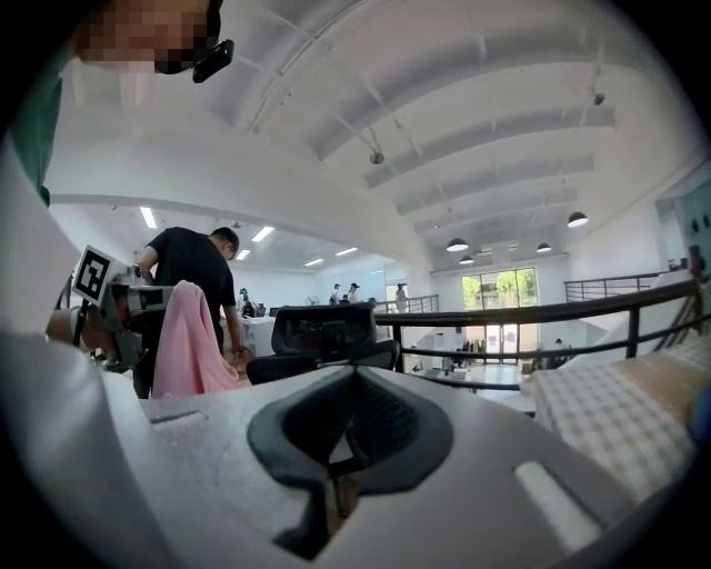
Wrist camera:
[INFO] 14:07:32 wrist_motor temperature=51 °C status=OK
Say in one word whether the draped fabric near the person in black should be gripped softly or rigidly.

Softly

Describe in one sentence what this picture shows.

A fisheye view from a gripper shows a bright indoor space with an arched white ceiling, a dark railing, a draped pink cloth and several people, one of them in a black top bending over nearby.

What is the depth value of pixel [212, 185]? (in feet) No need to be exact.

4 ft, roughly.

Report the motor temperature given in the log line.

51 °C

